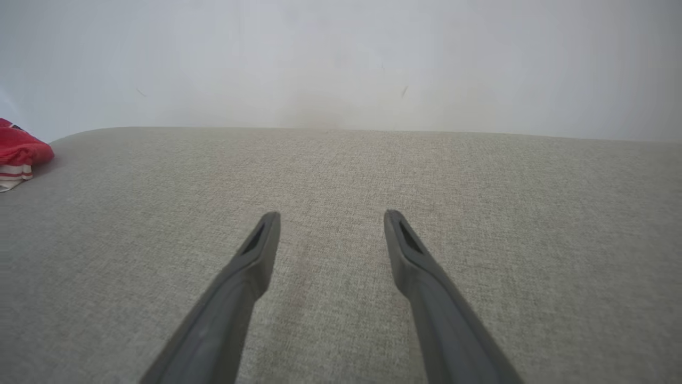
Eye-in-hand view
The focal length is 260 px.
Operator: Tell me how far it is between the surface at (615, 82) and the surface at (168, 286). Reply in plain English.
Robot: The estimated distance from the surface at (168, 286) to the surface at (615, 82) is 0.515 m.
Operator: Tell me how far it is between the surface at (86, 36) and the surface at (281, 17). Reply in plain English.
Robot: The estimated distance from the surface at (281, 17) to the surface at (86, 36) is 0.459 m.
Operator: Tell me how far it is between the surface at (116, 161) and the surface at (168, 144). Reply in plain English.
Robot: The estimated distance from the surface at (168, 144) to the surface at (116, 161) is 0.053 m.
